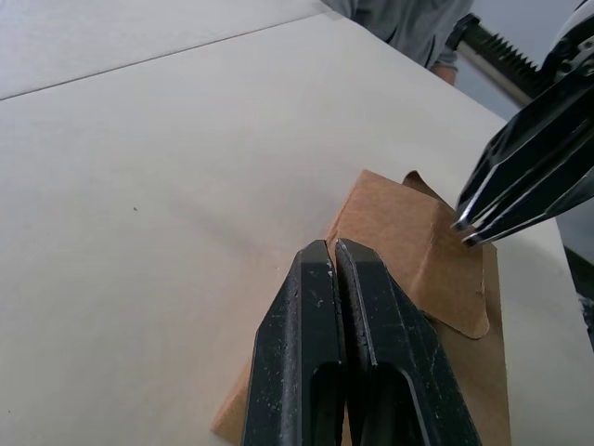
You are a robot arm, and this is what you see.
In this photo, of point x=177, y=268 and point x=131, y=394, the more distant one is point x=177, y=268.
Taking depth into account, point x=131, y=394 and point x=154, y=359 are 14 mm apart.
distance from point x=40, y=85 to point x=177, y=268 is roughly 139 mm
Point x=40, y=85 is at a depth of 202 mm.
